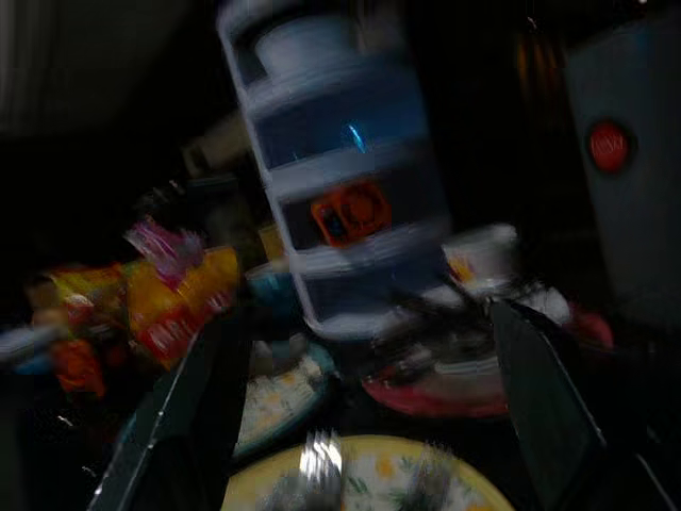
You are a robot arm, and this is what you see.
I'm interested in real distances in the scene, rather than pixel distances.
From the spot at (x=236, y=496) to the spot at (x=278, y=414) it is 11.1 cm.
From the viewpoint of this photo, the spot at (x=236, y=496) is 27.3 cm away.
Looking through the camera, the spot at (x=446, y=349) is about 34.1 cm away.
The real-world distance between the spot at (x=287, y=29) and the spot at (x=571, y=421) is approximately 49.5 cm.
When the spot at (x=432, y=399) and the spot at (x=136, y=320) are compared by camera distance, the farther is the spot at (x=136, y=320).
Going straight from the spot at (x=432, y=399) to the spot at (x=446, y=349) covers 5.4 cm.
